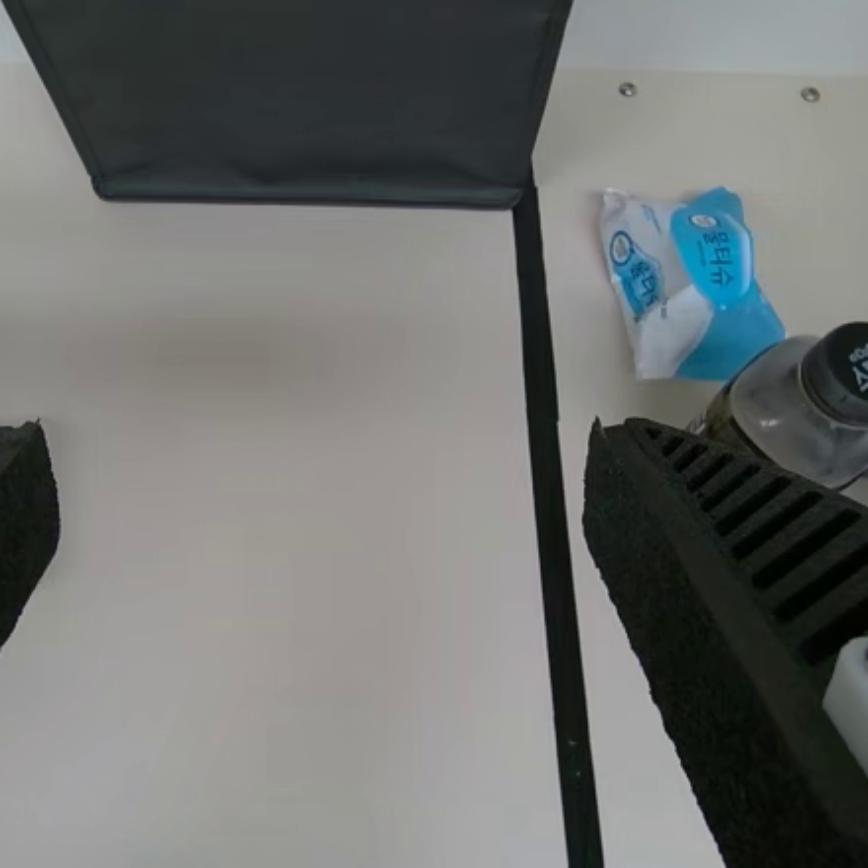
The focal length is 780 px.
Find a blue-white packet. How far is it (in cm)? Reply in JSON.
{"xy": [701, 316], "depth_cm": 44.0}
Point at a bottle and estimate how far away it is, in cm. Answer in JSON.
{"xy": [815, 405], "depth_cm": 31.8}
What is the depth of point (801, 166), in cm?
56.0
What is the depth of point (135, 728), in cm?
39.8
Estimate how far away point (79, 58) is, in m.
0.435
